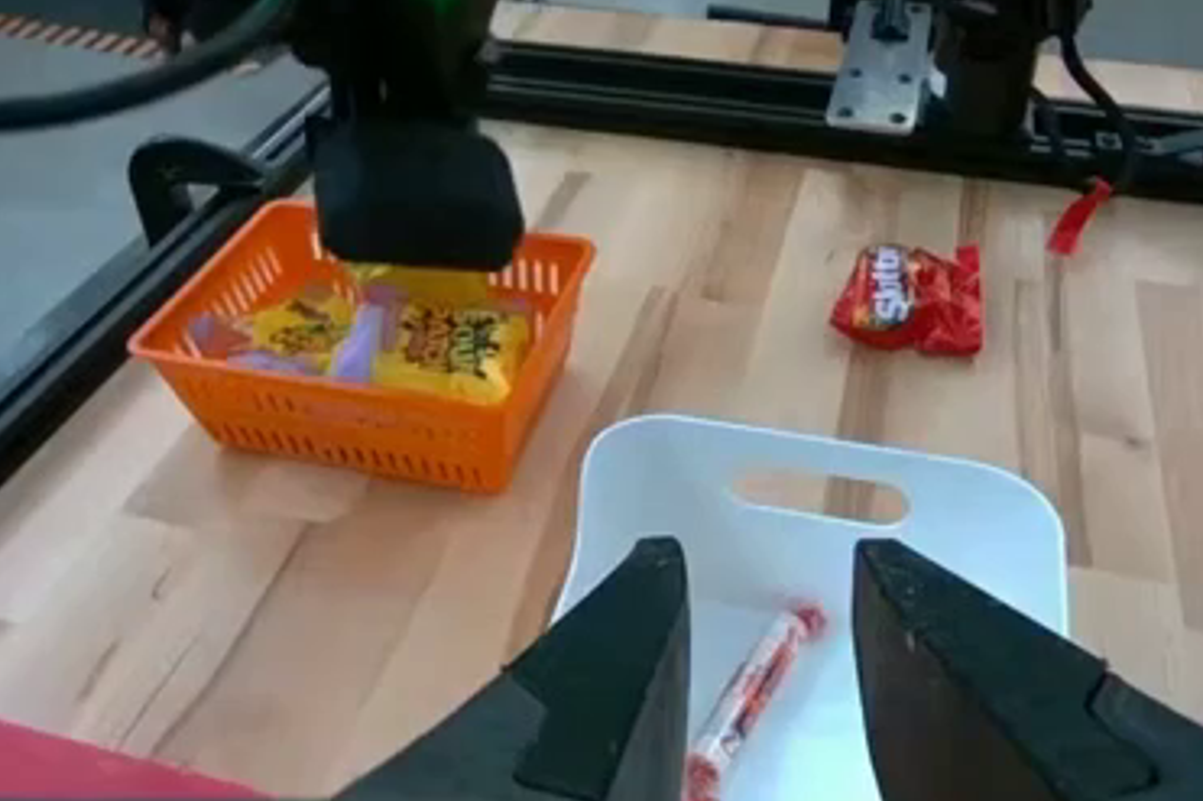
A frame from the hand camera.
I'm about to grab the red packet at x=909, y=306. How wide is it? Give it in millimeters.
It measures about 64 mm.
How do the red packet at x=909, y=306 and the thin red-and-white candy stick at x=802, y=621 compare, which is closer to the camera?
The thin red-and-white candy stick is the nearer one.
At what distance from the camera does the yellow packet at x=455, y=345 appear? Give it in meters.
About 0.416 m from the camera.
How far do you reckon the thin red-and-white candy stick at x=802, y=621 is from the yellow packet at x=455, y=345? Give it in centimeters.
17.3 cm or so.
